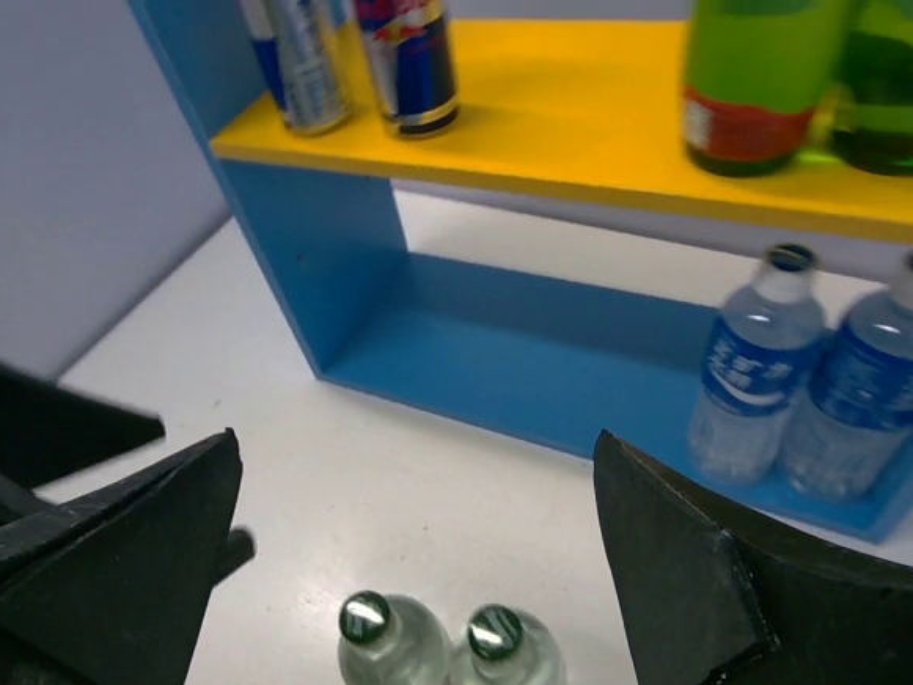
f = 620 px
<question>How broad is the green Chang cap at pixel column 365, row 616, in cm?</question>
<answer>2.6 cm</answer>
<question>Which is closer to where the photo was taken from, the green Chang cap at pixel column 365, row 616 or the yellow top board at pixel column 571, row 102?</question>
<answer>the green Chang cap</answer>
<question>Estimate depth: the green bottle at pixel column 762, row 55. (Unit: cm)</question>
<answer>26.0 cm</answer>
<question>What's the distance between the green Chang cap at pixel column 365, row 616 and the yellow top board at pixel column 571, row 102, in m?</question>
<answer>0.322 m</answer>
